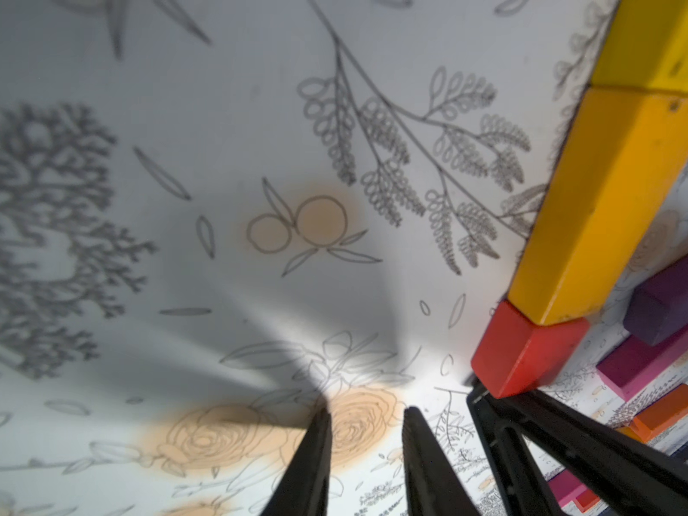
I want to know how far point [459, 295] is from the camera. Use inches.

Roughly 3.5in.

How far away does point [318, 479] sit from the point where this was shot? Use inches.

Roughly 2.9in.

Report the depth value at point [531, 437]. Use inches.

Roughly 3.9in.

